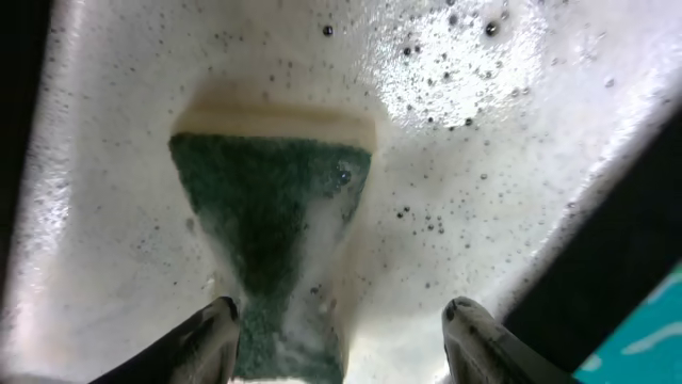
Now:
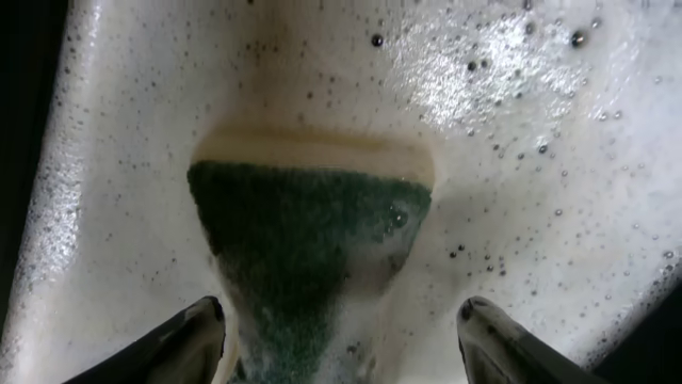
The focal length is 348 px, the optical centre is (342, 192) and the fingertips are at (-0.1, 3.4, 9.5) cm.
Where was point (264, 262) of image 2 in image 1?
[237, 217]
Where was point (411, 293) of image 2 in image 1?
[365, 246]
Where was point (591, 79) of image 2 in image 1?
[503, 62]
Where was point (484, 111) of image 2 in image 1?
[418, 89]
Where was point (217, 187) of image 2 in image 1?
[194, 153]
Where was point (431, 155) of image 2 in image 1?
[374, 125]
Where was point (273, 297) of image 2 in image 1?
[245, 244]
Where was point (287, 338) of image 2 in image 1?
[259, 281]
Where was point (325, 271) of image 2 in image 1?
[287, 222]
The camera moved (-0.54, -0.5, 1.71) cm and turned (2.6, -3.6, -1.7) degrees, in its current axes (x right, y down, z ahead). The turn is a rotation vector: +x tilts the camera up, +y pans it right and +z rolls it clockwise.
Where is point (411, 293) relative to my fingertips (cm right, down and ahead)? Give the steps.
Same point in image 1: (365, 246)
Lens distortion: small
Without the rotation = (365, 246) rotated by (-2.6, 3.6, 1.7) degrees = (385, 264)
Shift in y = 264 - 293 = -29 px
Pixels from centre = 264 - 192 = 72 px
Depth = (focal length * move down - pixels from centre * move ahead) / shift = (348 * (-0.5) - 72 * 1.71) / (-29) = (-174 - 123.12) / (-29) = -297.12 / (-29) = 10.2 cm
Right of the camera = (x - centre x) * depth / focal length = (411 - 342) * 10.2 / 348 = 2.0 cm
Down from the camera = (y - centre y) * depth / focal length = (293 - 192) * 10.2 / 348 = 3.0 cm
Offset = (right, down, depth) - fingertips = (2.0, 3.0, 10.2) - (-0.1, 3.4, 9.5) = (2.1, -0.4, 0.7) cm
Is that point where the fingertips would close? maybe
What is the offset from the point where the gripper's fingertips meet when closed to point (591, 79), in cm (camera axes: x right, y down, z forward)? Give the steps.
Same point in image 1: (503, 62)
Lens distortion: small
Without the rotation = (503, 62) rotated by (-2.6, 3.6, 1.7) degrees = (531, 81)
Shift in x = 531 - 591 = -60 px
Pixels from centre = 531 - 342 = 189 px
Depth = (focal length * move right - pixels from centre * move ahead) / shift = (348 * (-0.54) - 189 * 1.71) / (-60) = (-187.92 - 323.19) / (-60) = -511.11 / (-60) = 8.5 cm
Right of the camera = (x - centre x) * depth / focal length = (591 - 342) * 8.5 / 348 = 6.1 cm
Down from the camera = (y - centre y) * depth / focal length = (79 - 192) * 8.5 / 348 = -2.8 cm
Offset = (right, down, depth) - fingertips = (6.1, -2.8, 8.5) - (-0.1, 3.4, 9.5) = (6.2, -6.2, -1.0) cm
Is that point where the fingertips would close? no
